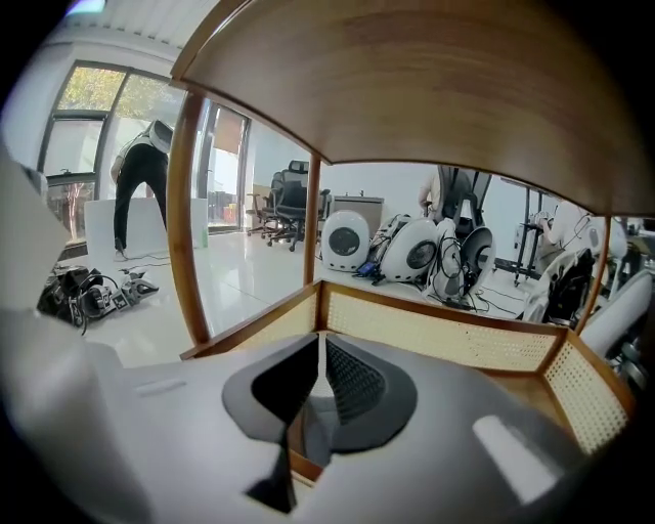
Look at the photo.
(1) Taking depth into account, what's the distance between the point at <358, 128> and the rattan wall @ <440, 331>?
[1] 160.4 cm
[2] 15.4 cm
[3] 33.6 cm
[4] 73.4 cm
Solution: 3
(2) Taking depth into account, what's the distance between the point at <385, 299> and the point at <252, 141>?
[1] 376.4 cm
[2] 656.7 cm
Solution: 1
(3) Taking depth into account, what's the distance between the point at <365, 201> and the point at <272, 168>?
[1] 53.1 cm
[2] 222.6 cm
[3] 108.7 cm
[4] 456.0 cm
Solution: 2
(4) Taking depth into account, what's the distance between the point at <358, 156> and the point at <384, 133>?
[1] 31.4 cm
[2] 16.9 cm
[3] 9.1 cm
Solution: 3
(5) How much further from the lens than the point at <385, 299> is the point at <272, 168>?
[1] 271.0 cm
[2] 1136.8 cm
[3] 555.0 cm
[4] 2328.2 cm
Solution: 1
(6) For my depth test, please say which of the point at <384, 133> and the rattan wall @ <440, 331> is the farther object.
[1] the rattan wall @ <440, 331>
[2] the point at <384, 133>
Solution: 1
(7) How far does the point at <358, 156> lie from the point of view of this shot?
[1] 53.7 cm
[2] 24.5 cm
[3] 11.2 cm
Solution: 2
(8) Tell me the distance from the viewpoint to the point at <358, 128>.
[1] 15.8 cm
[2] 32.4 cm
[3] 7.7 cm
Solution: 1
